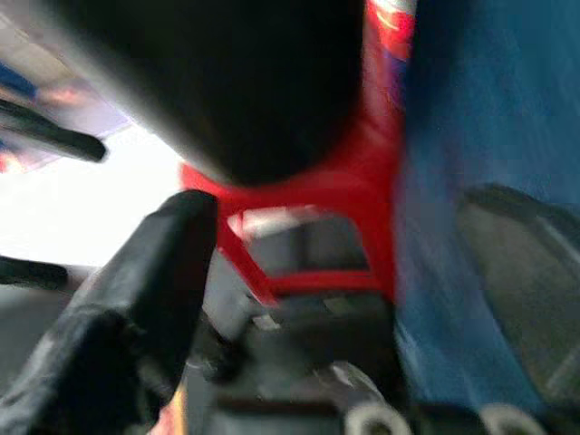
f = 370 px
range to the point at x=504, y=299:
0.082 m.
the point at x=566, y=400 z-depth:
0.065 m.
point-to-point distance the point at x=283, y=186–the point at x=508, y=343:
0.348 m.
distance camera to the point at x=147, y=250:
0.065 m.
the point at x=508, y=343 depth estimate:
0.083 m.
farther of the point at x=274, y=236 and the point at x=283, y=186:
The point at x=274, y=236.
